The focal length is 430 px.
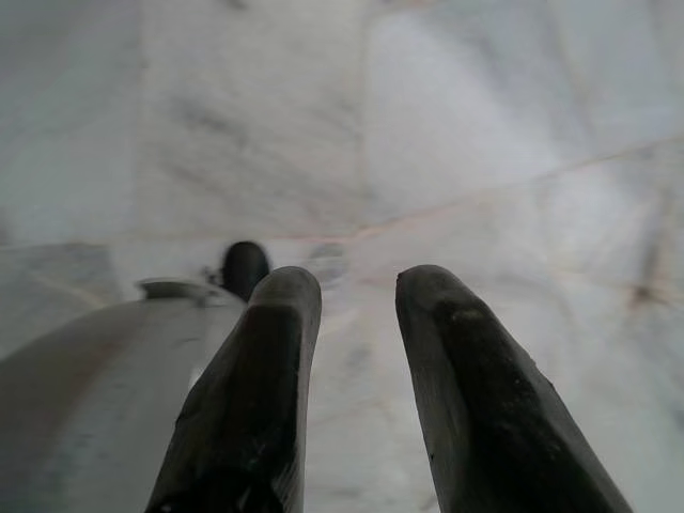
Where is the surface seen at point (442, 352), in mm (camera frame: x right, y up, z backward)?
(15, -15, -65)

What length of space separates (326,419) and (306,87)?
493 mm

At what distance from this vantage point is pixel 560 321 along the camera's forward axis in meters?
0.67

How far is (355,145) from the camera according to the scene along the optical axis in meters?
0.63

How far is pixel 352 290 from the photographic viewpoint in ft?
2.11

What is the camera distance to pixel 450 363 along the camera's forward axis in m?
0.06

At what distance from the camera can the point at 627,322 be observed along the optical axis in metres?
0.68

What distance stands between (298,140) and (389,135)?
0.433ft

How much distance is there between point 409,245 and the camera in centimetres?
64.2

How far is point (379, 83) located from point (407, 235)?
22.3 centimetres

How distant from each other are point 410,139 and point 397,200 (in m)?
0.09

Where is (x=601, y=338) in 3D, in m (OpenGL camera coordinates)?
(0.411, -0.139, -0.678)

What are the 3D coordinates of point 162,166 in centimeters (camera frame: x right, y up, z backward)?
(-25.3, 12.0, -61.7)

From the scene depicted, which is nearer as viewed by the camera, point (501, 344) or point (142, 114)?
point (501, 344)

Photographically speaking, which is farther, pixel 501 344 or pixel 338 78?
pixel 338 78

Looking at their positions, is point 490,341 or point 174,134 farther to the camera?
point 174,134

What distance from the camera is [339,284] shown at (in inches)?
25.23

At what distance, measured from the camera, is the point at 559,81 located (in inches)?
25.38

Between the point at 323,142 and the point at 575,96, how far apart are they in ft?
1.27

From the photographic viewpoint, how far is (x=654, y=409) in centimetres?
72.3

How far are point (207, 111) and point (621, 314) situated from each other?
69.9 centimetres
